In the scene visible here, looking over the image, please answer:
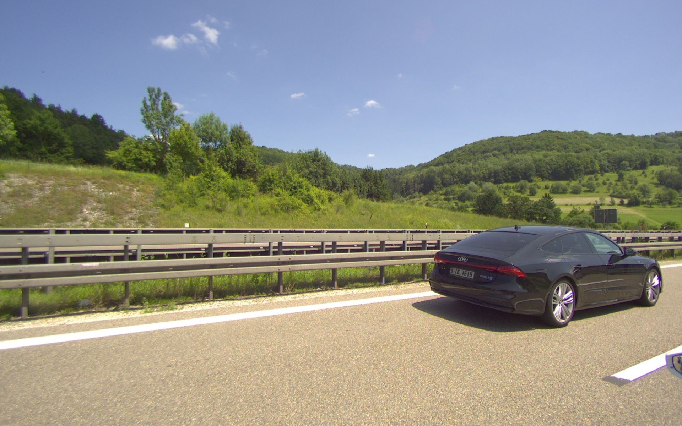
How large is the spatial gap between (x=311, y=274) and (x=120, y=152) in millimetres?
49904

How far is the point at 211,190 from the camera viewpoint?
29936mm

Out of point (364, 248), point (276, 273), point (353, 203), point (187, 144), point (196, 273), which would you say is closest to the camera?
point (196, 273)

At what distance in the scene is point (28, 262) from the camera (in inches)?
228

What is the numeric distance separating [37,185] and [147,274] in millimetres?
29331

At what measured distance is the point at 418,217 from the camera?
39.1m

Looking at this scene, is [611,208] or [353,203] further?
[611,208]

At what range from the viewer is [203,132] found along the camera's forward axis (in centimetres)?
4741

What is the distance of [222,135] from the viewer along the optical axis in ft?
160

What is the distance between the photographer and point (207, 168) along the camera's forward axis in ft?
107

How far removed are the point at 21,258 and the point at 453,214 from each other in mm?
42666

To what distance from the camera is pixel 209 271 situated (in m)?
6.12

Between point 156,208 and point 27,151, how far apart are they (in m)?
55.7

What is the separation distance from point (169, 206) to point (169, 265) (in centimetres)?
2466

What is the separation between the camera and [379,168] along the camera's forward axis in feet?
253

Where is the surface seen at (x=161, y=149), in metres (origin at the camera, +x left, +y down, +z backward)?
(25.89, -8.94, -49.55)

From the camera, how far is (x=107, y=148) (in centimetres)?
4725

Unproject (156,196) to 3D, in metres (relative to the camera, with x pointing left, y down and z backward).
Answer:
(15.70, -1.56, -29.36)

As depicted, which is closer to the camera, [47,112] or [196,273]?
[196,273]

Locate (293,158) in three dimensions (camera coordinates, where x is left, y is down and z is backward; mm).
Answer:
(9026, -9798, -62668)

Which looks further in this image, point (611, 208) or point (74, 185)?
point (611, 208)

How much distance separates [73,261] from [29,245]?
4.50 ft

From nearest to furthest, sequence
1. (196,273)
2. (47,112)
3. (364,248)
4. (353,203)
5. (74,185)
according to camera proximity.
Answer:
(196,273)
(364,248)
(74,185)
(353,203)
(47,112)
